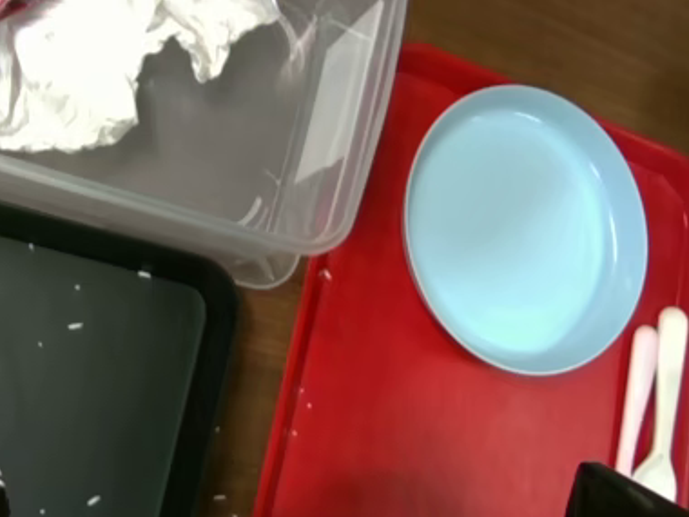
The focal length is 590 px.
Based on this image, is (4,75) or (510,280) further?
(510,280)

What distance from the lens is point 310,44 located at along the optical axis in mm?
359

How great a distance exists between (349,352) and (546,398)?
14.3 cm

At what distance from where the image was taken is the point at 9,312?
0.914ft

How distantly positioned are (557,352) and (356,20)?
0.789ft

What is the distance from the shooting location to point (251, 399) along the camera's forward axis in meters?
0.322

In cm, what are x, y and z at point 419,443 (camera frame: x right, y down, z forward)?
(4.4, 11.2, 35.6)

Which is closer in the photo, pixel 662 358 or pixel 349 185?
pixel 349 185

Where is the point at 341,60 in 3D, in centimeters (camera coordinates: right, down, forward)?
(-0.2, -10.2, 31.1)

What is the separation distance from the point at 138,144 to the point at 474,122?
21.4 centimetres

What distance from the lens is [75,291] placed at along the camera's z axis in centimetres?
29.2

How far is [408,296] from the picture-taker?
36.8 centimetres

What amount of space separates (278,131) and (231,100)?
32 mm

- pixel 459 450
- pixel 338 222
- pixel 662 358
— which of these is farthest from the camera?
pixel 662 358

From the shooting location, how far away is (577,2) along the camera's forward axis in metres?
0.458

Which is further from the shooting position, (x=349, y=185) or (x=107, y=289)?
(x=107, y=289)

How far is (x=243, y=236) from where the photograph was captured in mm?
228

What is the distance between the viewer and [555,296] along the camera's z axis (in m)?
0.408

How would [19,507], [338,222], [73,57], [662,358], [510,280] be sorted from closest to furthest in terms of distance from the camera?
[338,222]
[19,507]
[73,57]
[510,280]
[662,358]

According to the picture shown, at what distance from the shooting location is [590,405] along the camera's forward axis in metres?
0.408

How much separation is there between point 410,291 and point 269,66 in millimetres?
160

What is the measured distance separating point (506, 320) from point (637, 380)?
10.7cm

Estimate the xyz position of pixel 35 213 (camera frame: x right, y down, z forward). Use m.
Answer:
(-0.150, -0.022, 0.273)
